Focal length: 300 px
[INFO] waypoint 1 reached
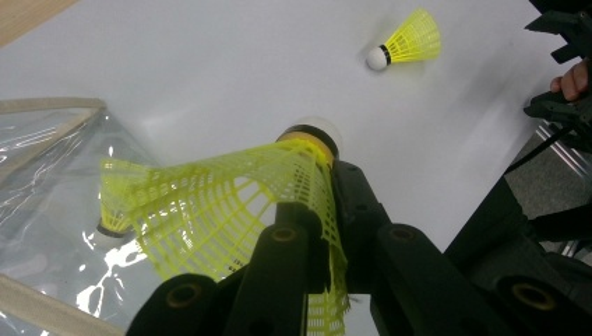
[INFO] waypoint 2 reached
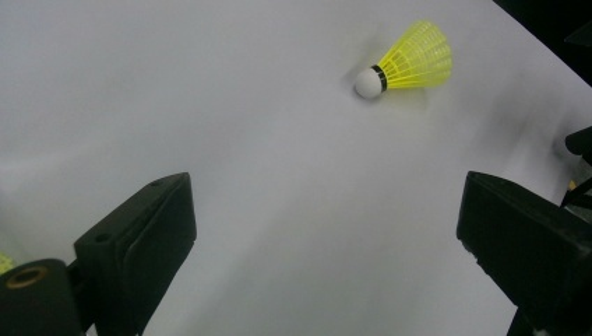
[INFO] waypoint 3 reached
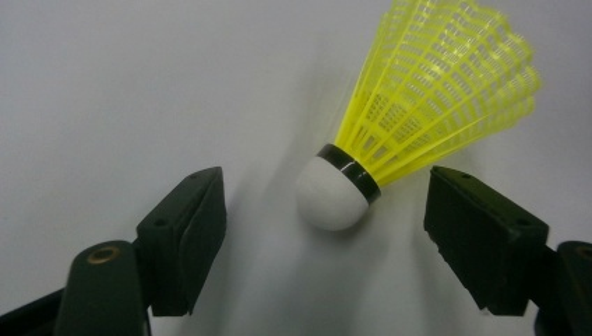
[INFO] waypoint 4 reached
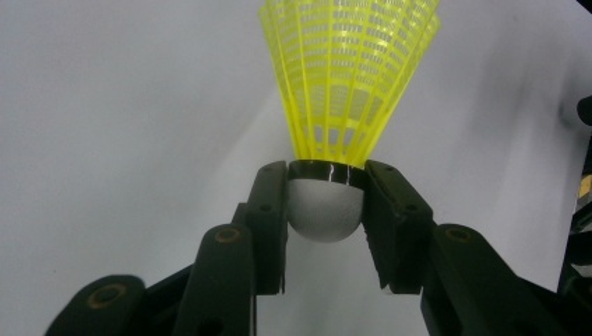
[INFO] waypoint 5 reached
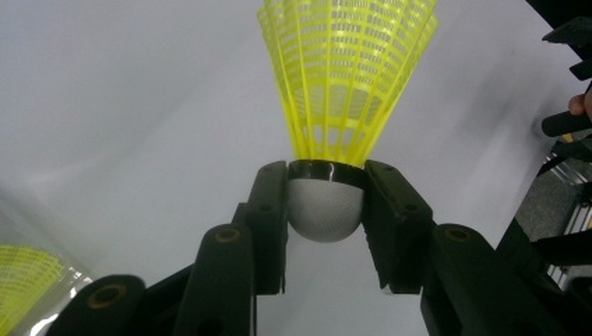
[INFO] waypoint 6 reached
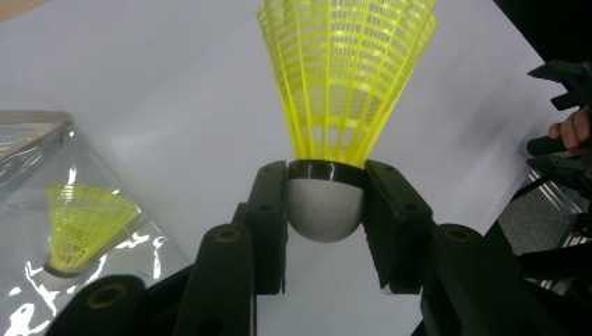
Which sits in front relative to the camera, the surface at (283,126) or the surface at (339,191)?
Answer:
the surface at (339,191)
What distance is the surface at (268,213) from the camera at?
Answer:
7.6 centimeters
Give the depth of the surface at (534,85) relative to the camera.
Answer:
44.4 centimeters
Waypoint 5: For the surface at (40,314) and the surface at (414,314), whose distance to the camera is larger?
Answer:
the surface at (414,314)
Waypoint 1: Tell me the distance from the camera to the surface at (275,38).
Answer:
36.9 centimeters
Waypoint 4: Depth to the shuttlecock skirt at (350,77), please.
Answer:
7.8 centimeters
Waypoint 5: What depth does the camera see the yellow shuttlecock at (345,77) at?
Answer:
8.0 centimeters
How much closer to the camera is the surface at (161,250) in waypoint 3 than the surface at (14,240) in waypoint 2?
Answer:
12.0 centimeters
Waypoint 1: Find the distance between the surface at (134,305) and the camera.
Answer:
29.8 centimeters
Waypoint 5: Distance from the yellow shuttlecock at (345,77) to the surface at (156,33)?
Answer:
24.9 centimeters
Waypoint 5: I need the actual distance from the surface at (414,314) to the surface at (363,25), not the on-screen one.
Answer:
28.3 centimeters
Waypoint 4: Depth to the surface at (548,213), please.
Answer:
23.1 centimeters
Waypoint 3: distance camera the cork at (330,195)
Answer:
9.9 centimeters
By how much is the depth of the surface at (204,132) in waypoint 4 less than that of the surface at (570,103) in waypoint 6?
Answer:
15.8 centimeters
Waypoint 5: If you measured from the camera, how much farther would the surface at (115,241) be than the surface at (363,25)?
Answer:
15.3 centimeters
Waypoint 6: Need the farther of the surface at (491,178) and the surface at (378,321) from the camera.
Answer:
the surface at (491,178)
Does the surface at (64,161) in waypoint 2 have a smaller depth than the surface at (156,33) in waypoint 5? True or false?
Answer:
true
